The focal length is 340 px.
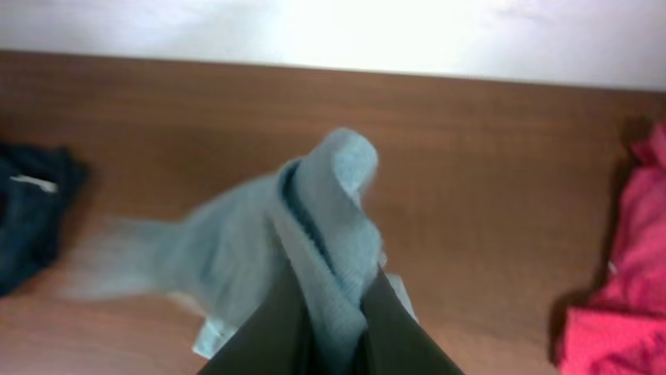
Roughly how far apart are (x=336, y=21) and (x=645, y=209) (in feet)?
1.682

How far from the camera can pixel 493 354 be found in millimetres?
437

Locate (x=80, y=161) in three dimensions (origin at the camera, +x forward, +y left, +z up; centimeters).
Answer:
(62.2, 46.4, 4.5)

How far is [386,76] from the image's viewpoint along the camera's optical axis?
647mm

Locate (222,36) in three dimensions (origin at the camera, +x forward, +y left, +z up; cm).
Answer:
(58.7, 18.8, 26.0)

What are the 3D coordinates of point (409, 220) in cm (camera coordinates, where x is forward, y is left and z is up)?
(52.4, -12.3, -5.3)

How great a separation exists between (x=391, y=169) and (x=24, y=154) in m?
0.669

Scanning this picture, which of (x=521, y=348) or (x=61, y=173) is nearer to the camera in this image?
(x=521, y=348)

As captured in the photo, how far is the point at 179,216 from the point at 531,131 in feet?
2.003

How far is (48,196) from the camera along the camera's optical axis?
54.1 centimetres

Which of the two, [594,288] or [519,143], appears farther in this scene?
[519,143]

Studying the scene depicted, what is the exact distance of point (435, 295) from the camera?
474 mm

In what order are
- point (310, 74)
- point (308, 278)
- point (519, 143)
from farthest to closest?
point (310, 74) → point (519, 143) → point (308, 278)

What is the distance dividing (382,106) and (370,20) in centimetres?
15.6

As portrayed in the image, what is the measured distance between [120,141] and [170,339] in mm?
381

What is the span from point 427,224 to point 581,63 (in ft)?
1.123

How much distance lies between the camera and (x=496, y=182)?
1.766 feet

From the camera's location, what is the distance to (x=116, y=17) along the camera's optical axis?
0.586 meters

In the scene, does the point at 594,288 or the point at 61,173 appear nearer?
the point at 594,288

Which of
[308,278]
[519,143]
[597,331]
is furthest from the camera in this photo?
[519,143]

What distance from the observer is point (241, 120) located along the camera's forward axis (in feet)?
2.075

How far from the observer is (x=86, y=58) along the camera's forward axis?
0.739 metres

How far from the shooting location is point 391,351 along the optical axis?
5.5 cm
